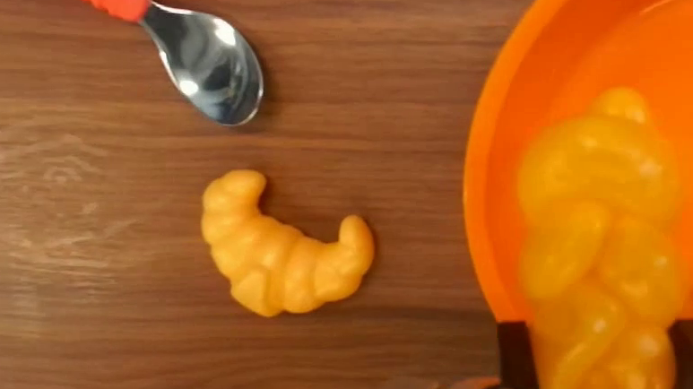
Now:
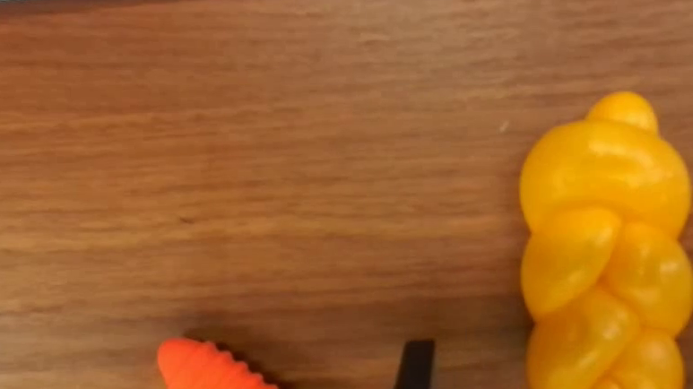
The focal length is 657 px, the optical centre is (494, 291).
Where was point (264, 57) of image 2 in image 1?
out of view
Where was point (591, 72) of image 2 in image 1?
out of view
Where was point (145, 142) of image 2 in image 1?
out of view
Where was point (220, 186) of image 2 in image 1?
out of view
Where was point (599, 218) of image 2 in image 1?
moved
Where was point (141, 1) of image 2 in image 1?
out of view
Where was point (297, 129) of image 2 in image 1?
out of view
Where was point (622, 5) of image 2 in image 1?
out of view
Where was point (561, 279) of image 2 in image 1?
moved
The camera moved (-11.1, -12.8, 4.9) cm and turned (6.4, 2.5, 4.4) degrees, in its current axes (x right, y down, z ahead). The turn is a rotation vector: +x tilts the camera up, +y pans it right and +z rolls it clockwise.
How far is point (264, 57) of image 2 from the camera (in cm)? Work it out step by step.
Match in image 1: out of view, so can't triangulate
Depth by eye ≈ 16.2 cm
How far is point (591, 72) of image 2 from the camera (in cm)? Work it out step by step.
Match in image 1: out of view, so can't triangulate
Depth by eye ≈ 15.8 cm
